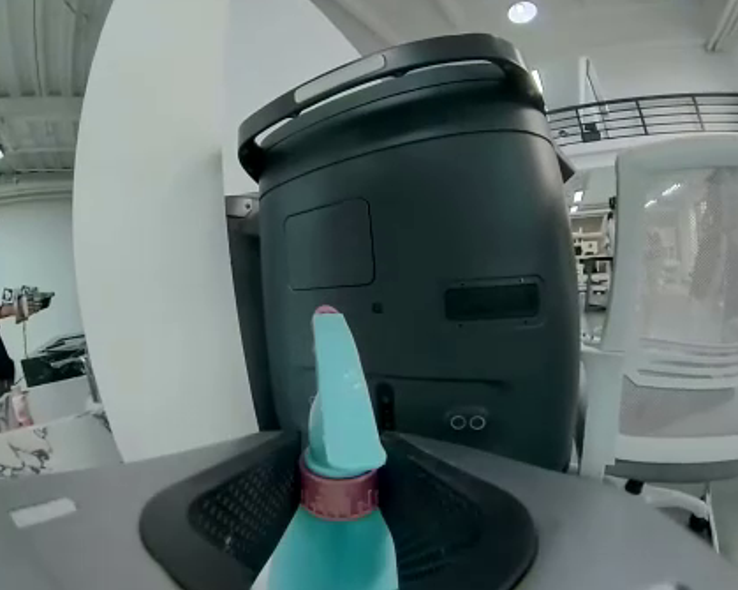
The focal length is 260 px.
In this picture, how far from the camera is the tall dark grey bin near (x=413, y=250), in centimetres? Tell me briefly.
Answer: Along the camera's viewing axis, the tall dark grey bin near (x=413, y=250) is 33.6 cm out.
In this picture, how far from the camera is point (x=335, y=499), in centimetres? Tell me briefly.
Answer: Along the camera's viewing axis, point (x=335, y=499) is 7.8 cm out.
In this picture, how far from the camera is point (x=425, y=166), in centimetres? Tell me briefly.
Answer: Along the camera's viewing axis, point (x=425, y=166) is 32.2 cm out.
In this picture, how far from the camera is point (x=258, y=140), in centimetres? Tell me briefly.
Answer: Along the camera's viewing axis, point (x=258, y=140) is 43.2 cm out.
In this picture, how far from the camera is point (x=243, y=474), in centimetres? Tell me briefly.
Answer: Along the camera's viewing axis, point (x=243, y=474) is 5.9 cm out.
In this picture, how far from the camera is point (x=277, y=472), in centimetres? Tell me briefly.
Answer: Along the camera's viewing axis, point (x=277, y=472) is 7.5 cm out.
